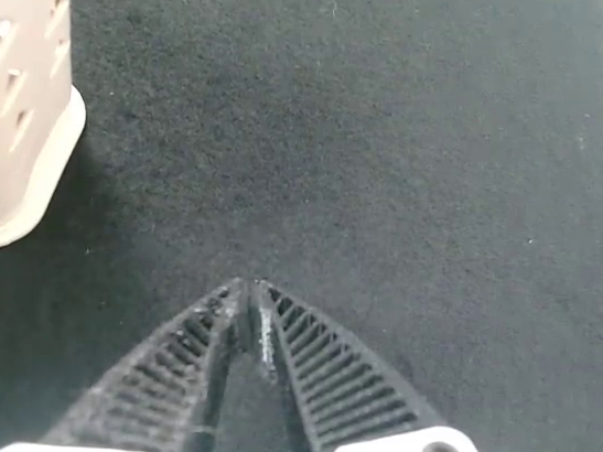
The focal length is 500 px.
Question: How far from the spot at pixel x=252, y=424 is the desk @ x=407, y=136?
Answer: approx. 17 cm

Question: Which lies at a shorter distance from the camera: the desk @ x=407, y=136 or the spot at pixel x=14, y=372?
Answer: the spot at pixel x=14, y=372

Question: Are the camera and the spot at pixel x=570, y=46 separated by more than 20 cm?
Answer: yep

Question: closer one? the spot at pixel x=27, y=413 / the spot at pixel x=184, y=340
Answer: the spot at pixel x=184, y=340

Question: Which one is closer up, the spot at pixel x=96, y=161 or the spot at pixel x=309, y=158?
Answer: the spot at pixel x=96, y=161

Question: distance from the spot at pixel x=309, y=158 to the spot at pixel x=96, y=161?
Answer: approx. 10 cm

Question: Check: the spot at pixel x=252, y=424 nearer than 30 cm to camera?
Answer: yep

